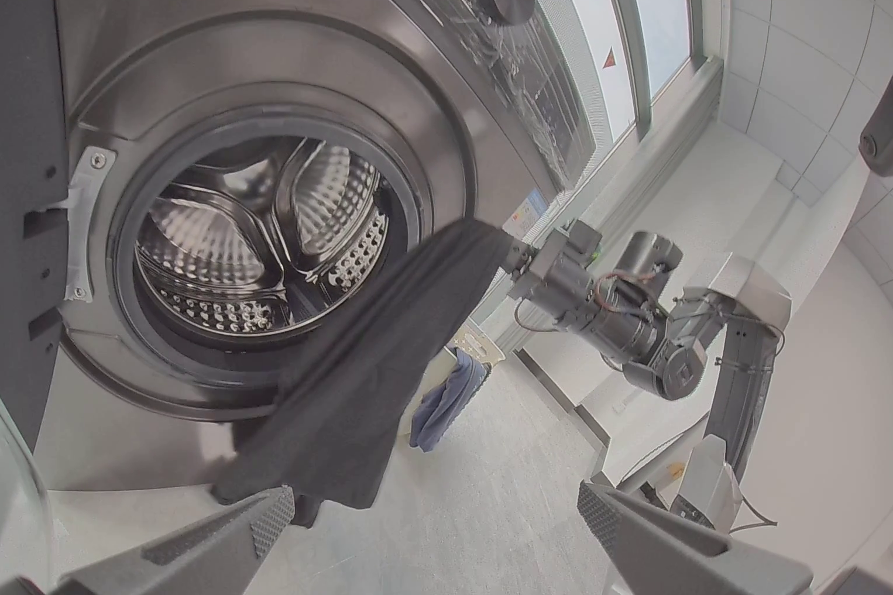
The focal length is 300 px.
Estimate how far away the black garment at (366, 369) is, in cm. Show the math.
Physical size ≈ 12.3 cm
Endpoints: (310, 335), (411, 396)
Apparent size = √((411 − 310)² + (396 − 335)²) = 118 px
Distance = focal length × physical size ÷ apparent size = 300 × 12.3 ÷ 118 = 31.3 cm
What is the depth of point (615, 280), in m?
0.254
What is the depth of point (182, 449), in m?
0.355
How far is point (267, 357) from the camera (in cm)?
38.6
